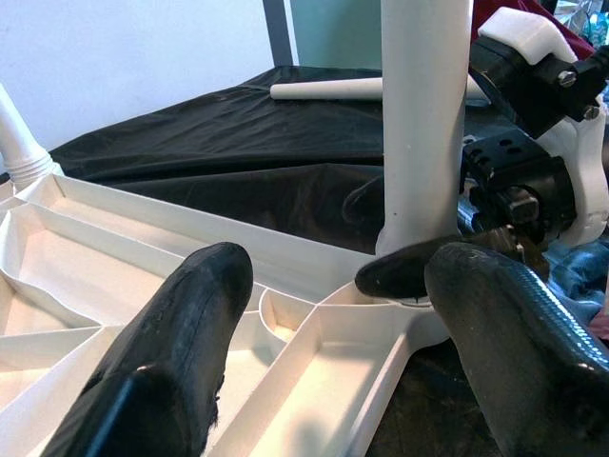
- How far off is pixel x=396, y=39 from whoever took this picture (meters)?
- 0.160m
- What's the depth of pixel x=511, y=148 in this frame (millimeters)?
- 191mm
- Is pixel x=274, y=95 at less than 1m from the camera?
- yes
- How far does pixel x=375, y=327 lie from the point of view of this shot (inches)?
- 7.8in
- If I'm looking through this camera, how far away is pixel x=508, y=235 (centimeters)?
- 17.8cm
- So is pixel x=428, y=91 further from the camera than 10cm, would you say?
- yes
